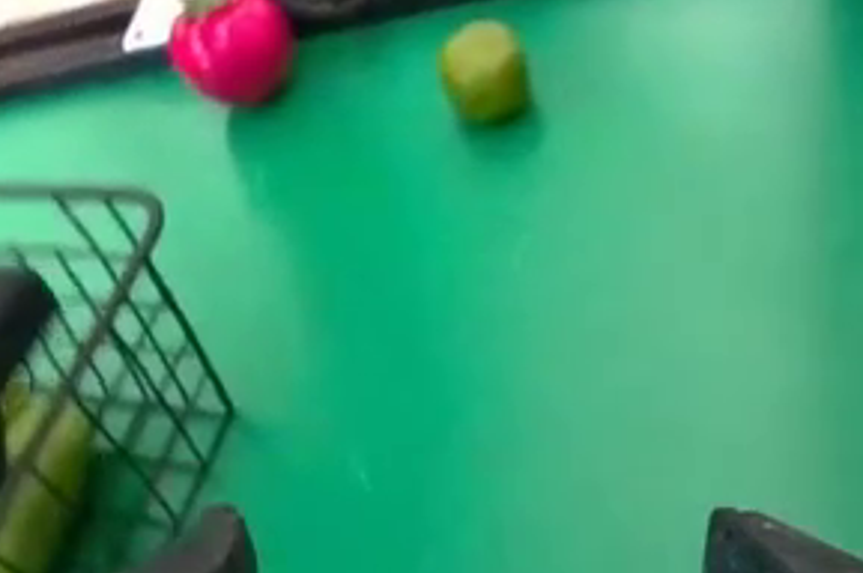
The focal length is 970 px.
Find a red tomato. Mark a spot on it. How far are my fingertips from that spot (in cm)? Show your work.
Where the fingertips would meet: pixel (486, 548), depth ≈ 11.0 cm
Red tomato: pixel (231, 37), depth ≈ 54.9 cm
Forward = object depth − fingertip depth = 54.9 − 11.0 = 43.9 cm
Right of the fingertips ≈ -10.4 cm
Down from the fingertips ≈ -21.4 cm
Straight-line distance = √(forward² + right² + down²) = √(43.9² + (-10.4)² + (-21.4)²) = 49.9 cm
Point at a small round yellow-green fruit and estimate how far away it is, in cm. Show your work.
Location: (485, 67)
Edge pixels: (474, 22), (494, 121)
Size in the image = √((494 − 474)² + (121 − 22)²) = 101 px
Actual size ≈ 5.0 cm
Depth = focal length × actual size ÷ size in the image = 970 × 5.0 ÷ 101 = 48.0 cm
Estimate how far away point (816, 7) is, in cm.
47.8
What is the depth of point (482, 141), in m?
0.50
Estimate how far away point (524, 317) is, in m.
0.42
